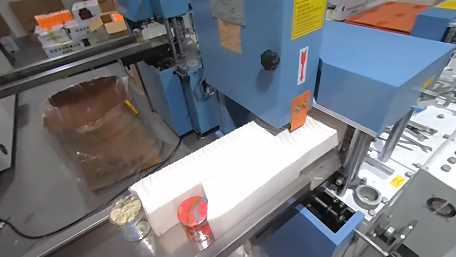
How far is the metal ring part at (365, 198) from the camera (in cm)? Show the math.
Endpoints: (353, 197), (381, 197)
Real size ~ 9.9 cm
Size in the image = 381 - 353 = 28 px
Focal length ~ 230 px
Distance from the camera = focal length * real size / size in the image = 230 * 9.9 / 28 = 81.3 cm
